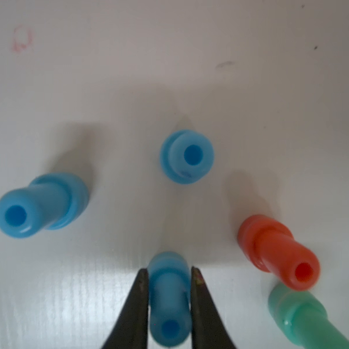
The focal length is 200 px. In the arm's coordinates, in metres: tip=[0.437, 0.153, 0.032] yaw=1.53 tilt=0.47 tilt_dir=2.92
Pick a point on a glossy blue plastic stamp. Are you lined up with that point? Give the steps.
Glossy blue plastic stamp: pixel (168, 302)
Spot straight below the gripper: (171, 282)
Error right in the image ≈ -0.002 m
Error up in the image ≈ -0.001 m
Image right, in the arm's axes = (cos(yaw), sin(yaw)) = (cos(1.53), sin(1.53)) = (0.041, 0.999)
Image up, in the arm's axes = (-sin(yaw), cos(yaw)) = (-0.999, 0.041)
Move = error right * image right + error up * image up = -0.002 * (0.041, 0.999) + (-0.001) * (-0.999, 0.041) = (0.001, -0.002) m
Goal = tip + move = (0.437, 0.153) + (0.001, -0.002) = (0.438, 0.151) m
Distance to move = sqrt(0.001^2 + (-0.002)^2) = 0.002 m
Lined up (within 0.02 m)? 0.002 < 0.02, so yes
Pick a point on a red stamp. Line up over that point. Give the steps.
Red stamp: pixel (277, 250)
Spot straight below the gripper: (171, 282)
Error right in the image ≈ 0.051 m
Error up in the image ≈ 0.015 m
Image right, in the arm's axes = (cos(yaw), sin(yaw)) = (cos(1.53), sin(1.53)) = (0.041, 0.999)
Image up, in the arm's axes = (-sin(yaw), cos(yaw)) = (-0.999, 0.041)
Move = error right * image right + error up * image up = 0.051 * (0.041, 0.999) + 0.015 * (-0.999, 0.041) = (-0.013, 0.052) m
Goal = tip + move = (0.437, 0.153) + (-0.013, 0.052) = (0.424, 0.205) m
Distance to move = sqrt((-0.013)^2 + 0.052^2) = 0.054 m
Lined up before the move (within 0.02 m)? 0.054 >= 0.02, so no
